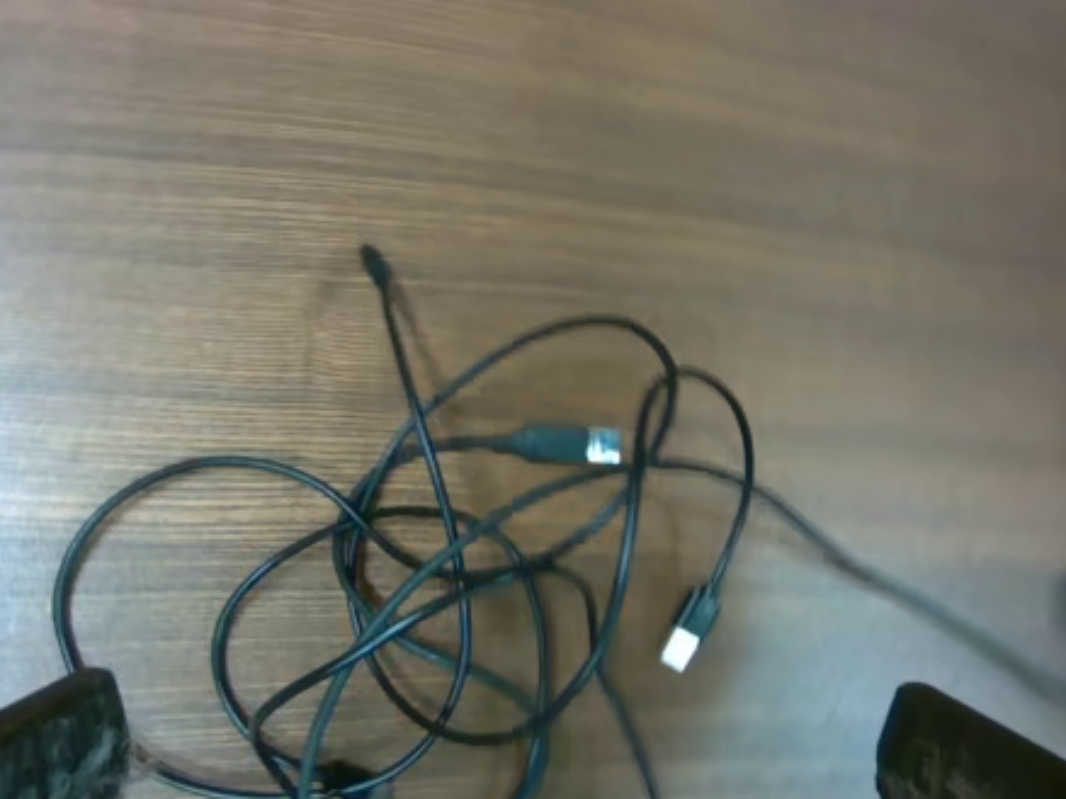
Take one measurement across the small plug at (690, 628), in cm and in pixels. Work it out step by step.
Actual size ≈ 3.3 cm
Endpoints: (672, 666), (710, 590)
Size in the image = √((710 − 672)² + (666 − 590)²) = 85 px
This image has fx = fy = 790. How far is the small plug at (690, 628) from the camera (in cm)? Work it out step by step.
Depth = focal length × actual size / size in the image = 790 × 3.3 / 85 = 30.7 cm
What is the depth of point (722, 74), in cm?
38.2
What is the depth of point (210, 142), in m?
0.305
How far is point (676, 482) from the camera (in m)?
0.325
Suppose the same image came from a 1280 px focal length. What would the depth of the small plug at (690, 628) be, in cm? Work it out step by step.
Depth = focal length × actual size / size in the image = 1280 × 3.3 / 85 = 49.7 cm
